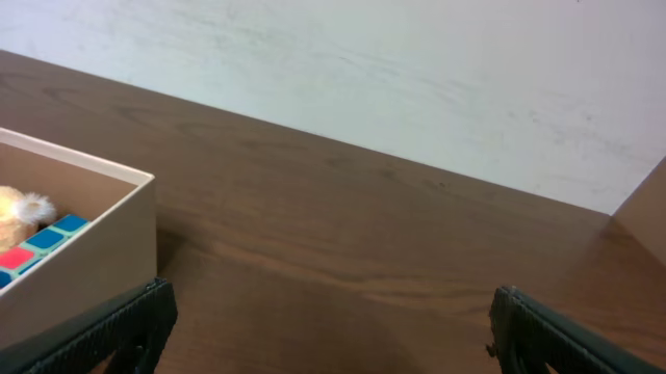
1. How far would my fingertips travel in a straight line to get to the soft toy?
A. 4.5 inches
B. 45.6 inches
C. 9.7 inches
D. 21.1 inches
C.
